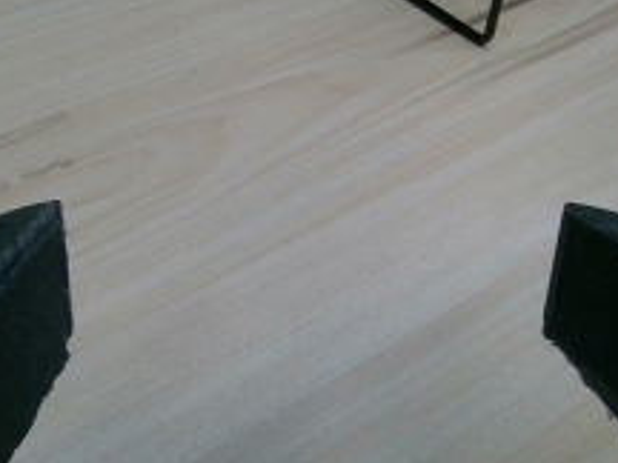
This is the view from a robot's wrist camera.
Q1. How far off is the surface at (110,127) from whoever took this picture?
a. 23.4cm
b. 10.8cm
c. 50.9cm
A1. a.

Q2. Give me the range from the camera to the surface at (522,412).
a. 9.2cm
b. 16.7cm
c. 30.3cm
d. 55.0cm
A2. b.

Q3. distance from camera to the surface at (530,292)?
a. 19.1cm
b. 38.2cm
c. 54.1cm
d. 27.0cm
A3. a.

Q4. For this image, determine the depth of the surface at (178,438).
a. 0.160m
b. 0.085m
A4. a.

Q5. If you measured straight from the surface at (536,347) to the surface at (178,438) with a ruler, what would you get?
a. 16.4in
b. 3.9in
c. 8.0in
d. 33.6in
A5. b.

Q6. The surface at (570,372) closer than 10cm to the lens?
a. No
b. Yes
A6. a.

